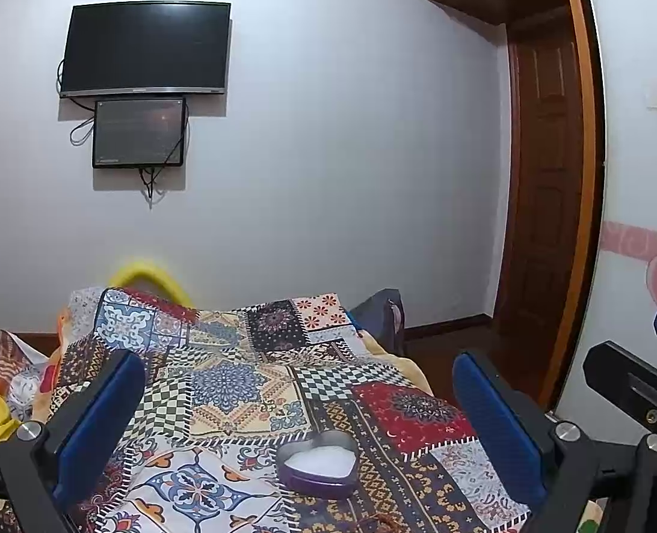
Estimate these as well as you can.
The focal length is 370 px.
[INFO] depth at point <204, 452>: 0.42m
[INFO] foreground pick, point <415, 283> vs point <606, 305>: point <606, 305>
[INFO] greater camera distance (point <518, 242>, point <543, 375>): point <518, 242>
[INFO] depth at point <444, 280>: 2.17m
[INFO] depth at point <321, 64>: 1.57m
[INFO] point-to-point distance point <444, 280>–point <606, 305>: 1.20m
